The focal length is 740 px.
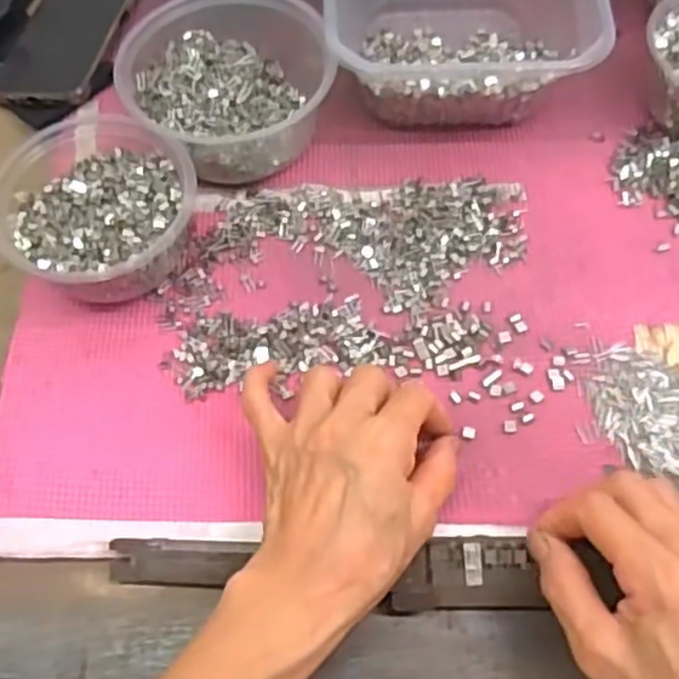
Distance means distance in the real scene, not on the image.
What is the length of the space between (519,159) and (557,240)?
0.067m

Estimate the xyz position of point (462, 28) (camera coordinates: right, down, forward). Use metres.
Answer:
(0.092, -0.232, 0.552)

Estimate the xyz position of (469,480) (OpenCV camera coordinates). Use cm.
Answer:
(6.9, 7.5, 39.6)

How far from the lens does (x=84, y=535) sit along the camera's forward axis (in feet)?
1.255

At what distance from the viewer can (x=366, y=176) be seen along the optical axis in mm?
495

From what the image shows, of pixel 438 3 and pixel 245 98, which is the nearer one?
pixel 245 98

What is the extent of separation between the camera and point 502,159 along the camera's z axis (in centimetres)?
49.3

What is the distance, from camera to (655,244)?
0.461m

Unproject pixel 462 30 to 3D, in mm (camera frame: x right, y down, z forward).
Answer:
(91, -230, 551)

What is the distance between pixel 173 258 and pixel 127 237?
2.01 inches

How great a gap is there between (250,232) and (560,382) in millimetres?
208

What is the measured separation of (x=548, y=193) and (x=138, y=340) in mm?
274

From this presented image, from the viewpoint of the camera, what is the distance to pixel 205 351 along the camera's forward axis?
42.9 centimetres

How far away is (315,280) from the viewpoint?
454mm

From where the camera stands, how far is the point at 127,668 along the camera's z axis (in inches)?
14.42

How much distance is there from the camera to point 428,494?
1.171ft

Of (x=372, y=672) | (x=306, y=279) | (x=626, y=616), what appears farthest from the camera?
(x=306, y=279)

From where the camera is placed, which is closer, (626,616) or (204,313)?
(626,616)

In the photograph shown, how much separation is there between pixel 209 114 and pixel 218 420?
0.644 ft

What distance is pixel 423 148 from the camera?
0.502 m

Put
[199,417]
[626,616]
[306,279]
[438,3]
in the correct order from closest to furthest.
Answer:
[626,616] < [199,417] < [306,279] < [438,3]

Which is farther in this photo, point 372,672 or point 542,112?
point 542,112

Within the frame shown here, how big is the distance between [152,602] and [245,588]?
8.2 cm
